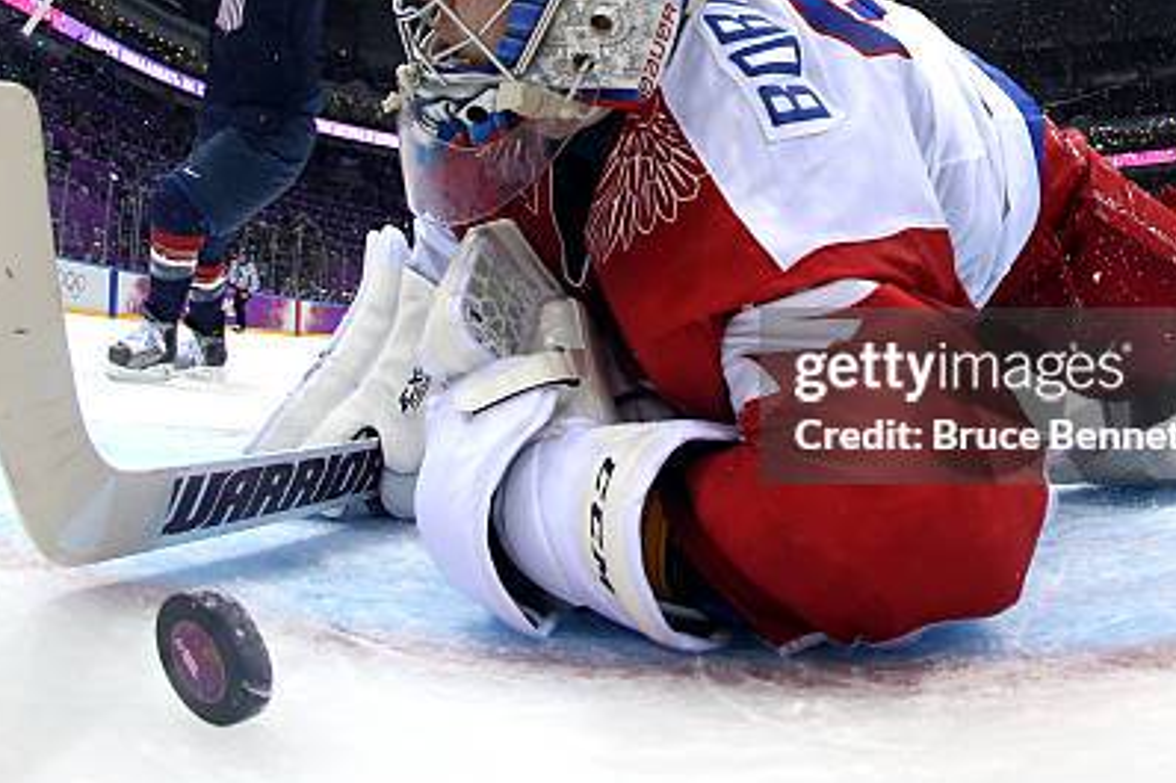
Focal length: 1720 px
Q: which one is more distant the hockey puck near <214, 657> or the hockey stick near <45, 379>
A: the hockey stick
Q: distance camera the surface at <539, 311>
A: 1.54 meters
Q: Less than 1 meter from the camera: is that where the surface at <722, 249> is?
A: no
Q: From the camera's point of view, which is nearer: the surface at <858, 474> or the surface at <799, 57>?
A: the surface at <858, 474>
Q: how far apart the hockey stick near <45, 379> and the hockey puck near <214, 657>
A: 0.30 meters
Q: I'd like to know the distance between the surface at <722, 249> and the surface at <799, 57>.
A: 0.20 meters
